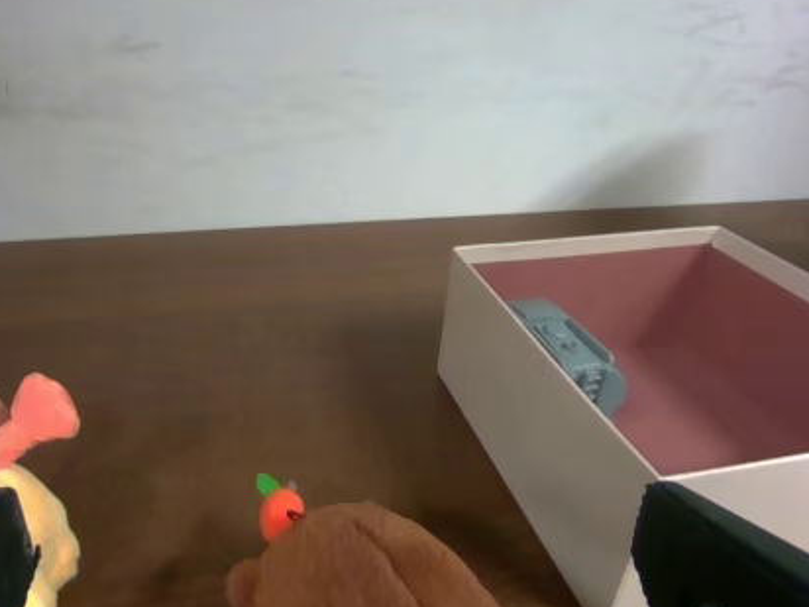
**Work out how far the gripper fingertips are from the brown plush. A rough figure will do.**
roughly 11 centimetres

